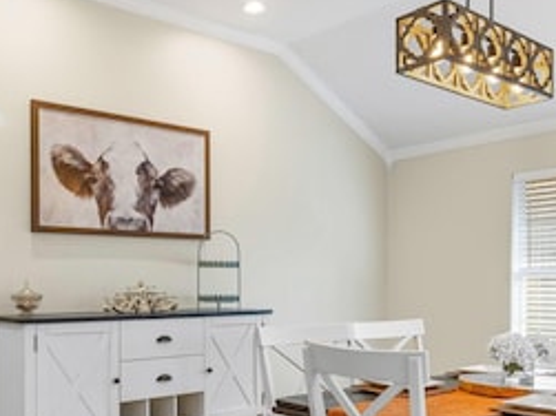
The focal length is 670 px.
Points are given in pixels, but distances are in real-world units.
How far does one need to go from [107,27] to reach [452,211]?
284 centimetres

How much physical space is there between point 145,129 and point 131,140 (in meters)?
0.12

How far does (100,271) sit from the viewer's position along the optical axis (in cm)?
366

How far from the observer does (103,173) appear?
12.1ft

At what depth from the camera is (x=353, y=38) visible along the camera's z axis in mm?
4545

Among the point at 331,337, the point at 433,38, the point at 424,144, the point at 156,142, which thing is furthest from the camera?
the point at 424,144

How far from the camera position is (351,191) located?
17.4 ft

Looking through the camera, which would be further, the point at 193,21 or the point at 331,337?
the point at 193,21

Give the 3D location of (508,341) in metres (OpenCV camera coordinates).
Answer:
(0.90, 0.54, 2.78)

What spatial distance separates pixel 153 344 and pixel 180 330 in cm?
18

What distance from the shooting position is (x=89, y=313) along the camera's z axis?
10.9 ft

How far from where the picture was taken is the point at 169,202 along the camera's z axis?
3.98 metres

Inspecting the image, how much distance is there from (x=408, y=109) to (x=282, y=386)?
2157 mm

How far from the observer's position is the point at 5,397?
299 cm

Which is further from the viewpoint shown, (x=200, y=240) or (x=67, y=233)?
(x=200, y=240)

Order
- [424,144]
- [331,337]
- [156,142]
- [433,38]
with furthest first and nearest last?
[424,144]
[156,142]
[331,337]
[433,38]

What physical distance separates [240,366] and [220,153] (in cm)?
139

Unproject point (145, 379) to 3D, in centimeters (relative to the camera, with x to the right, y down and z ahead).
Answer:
(-68, 87, 329)

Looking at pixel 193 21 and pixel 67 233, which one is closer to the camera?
pixel 67 233

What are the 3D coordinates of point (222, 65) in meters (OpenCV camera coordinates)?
(-0.38, -0.90, 4.44)

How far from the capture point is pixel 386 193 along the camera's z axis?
5.63 meters

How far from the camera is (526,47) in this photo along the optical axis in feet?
9.04

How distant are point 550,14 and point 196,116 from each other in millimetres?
2005
